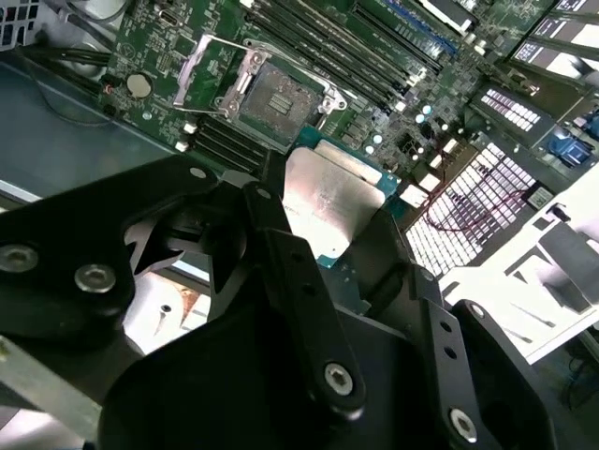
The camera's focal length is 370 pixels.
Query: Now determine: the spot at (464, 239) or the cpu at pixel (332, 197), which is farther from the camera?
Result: spot at (464, 239)
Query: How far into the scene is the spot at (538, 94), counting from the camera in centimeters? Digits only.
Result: 25.5
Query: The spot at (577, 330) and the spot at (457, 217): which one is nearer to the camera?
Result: spot at (457, 217)
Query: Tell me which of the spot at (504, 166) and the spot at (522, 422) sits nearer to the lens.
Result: spot at (522, 422)
